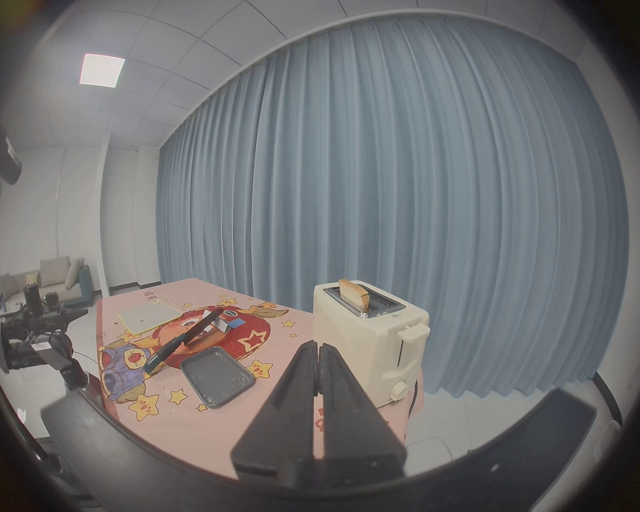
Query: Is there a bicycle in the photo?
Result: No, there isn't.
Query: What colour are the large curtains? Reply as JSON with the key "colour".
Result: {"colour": "blue"}
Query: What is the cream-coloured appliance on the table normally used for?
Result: Toasting bread
Query: how far away is the bread at column 354, row 293 from the camera in this shot
Use centimetres. Tell me briefly.
Result: Depth: 28.1 centimetres.
Query: Between the point at column 389, row 137 and the point at column 292, row 230, how far is it? Use centimetres. Answer in a sentence.
Result: The distance is about 85.3 centimetres.
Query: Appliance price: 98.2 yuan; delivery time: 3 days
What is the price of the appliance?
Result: The appliance costs 98.2 yuan.
Query: how far apart the point at column 374, row 135 and the point at column 234, row 251
Use centimetres. Tell me briefly.
Result: 139.5 centimetres or so.
Query: how far away is the point at column 409, row 131 from the bread at column 354, row 293
Use centimetres. Tell me briefly.
Result: Around 97.6 centimetres.
